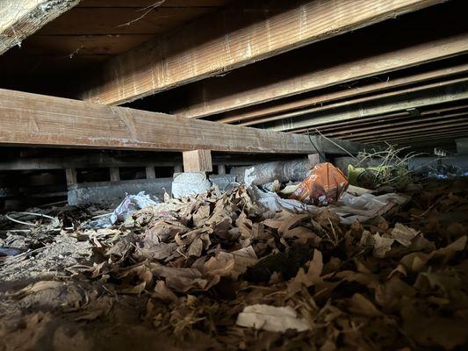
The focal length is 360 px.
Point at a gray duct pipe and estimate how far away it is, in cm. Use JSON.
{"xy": [273, 172], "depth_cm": 295.6}
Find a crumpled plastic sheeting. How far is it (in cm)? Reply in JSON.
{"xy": [340, 207], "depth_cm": 136.3}
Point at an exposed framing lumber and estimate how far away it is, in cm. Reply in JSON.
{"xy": [198, 161], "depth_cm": 158.2}
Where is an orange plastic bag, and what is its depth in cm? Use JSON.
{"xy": [321, 185], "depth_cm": 159.1}
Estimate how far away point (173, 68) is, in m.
1.264
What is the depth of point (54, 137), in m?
1.126
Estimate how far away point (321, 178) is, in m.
1.603
